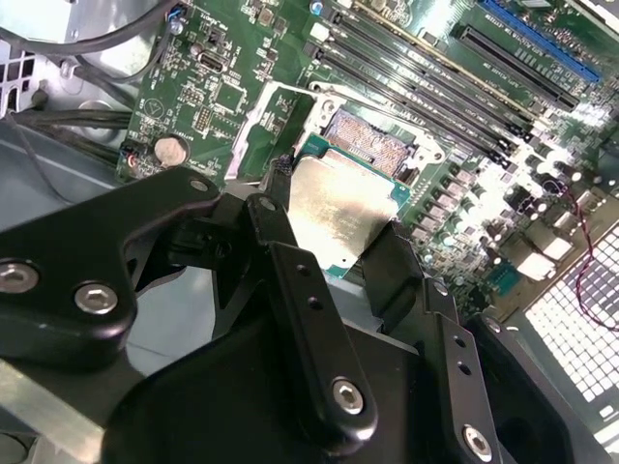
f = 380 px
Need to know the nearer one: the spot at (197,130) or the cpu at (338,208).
cpu at (338,208)
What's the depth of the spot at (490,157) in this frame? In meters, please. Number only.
0.257
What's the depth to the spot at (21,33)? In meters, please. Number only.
0.147
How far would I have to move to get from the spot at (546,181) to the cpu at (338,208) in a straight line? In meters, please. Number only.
0.186
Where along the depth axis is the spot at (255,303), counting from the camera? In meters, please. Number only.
0.093
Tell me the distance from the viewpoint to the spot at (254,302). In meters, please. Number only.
0.094
